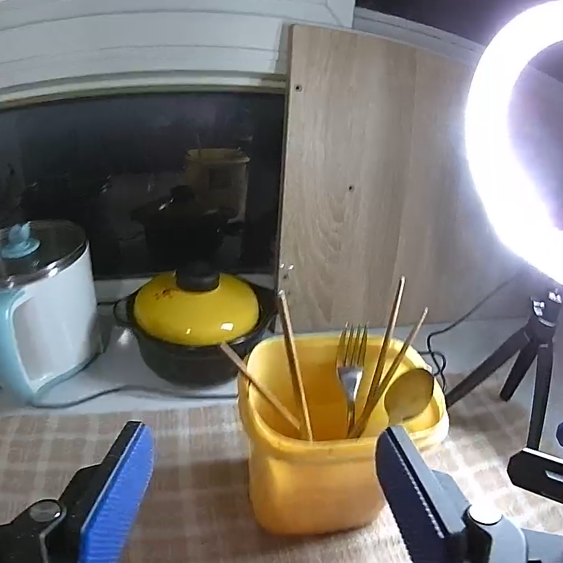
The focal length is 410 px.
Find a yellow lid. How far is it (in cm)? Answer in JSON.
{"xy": [191, 306], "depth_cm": 43.0}
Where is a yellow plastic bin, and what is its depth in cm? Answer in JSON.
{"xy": [320, 486], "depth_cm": 26.1}
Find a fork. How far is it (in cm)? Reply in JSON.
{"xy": [354, 336], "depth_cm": 32.6}
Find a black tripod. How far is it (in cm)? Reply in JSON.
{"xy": [532, 342], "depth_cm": 34.7}
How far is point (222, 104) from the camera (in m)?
0.495
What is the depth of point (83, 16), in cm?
33.8
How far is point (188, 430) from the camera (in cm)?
41.2
